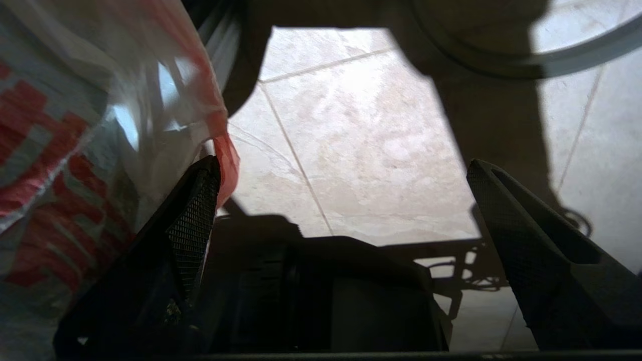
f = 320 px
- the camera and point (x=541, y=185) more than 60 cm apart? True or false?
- false
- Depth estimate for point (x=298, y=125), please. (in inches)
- 13.9 in
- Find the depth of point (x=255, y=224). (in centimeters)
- 48.9 cm
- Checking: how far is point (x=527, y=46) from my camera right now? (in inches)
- 11.0 in
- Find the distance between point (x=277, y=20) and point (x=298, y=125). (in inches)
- 4.3 in
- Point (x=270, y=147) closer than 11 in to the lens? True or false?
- false
